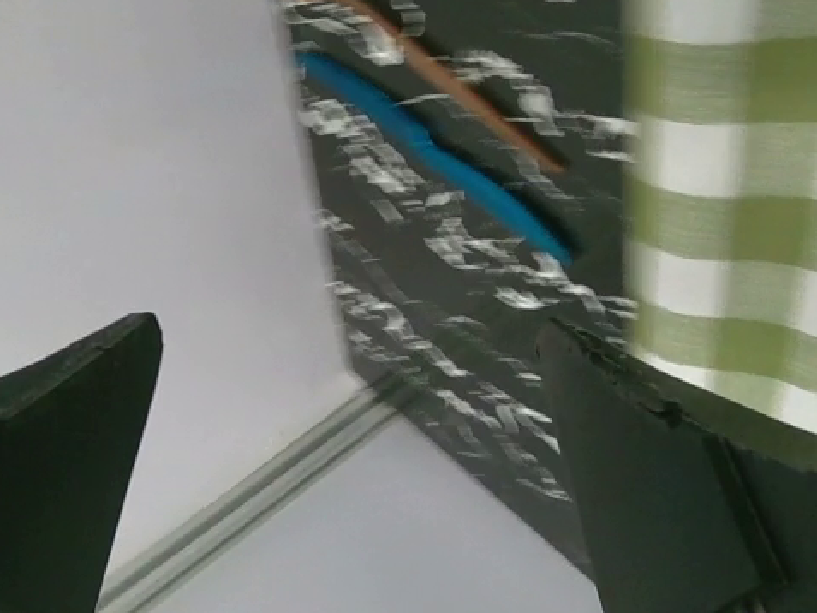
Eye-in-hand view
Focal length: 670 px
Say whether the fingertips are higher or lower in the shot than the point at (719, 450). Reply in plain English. The fingertips are higher in the shot.
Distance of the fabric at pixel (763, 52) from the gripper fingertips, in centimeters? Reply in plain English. approx 14.4 cm
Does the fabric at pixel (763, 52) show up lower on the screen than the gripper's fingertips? no
